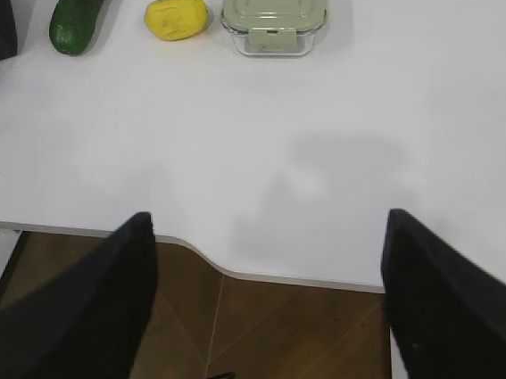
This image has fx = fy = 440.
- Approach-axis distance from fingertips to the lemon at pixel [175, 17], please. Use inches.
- 15.3 in.
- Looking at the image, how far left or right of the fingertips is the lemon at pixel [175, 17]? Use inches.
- Left by 3.6 in.
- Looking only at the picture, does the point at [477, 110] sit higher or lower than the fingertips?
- Higher.
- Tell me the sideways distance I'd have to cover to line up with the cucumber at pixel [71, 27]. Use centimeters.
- Left by 20.0 cm.
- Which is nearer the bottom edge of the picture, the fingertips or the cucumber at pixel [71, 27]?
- The fingertips.
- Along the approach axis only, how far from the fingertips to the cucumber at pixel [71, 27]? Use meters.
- 0.386 m.
